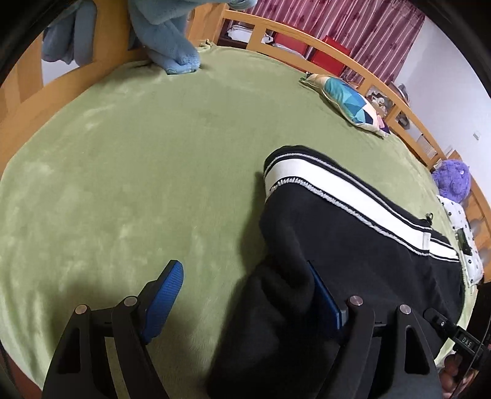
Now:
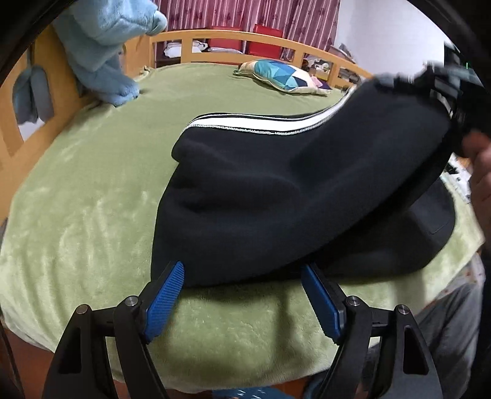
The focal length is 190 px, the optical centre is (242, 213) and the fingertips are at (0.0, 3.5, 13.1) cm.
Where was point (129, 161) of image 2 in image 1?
[174, 163]
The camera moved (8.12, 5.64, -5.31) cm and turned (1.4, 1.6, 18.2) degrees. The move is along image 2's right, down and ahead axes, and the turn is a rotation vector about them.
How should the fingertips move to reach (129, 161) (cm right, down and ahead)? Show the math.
Match in image 1: (174, 163)
Lens distortion: too large to triangulate
Depth by eye ≈ 22.4 cm
Right of the camera ≈ -15.7 cm
Down from the camera ≈ -7.3 cm
From the fingertips = (right, down, depth) - fingertips = (-15.7, -7.3, 22.4) - (0.0, 3.5, 13.1) = (-15.7, -10.8, 9.3) cm
Would the fingertips close on that exact spot? no
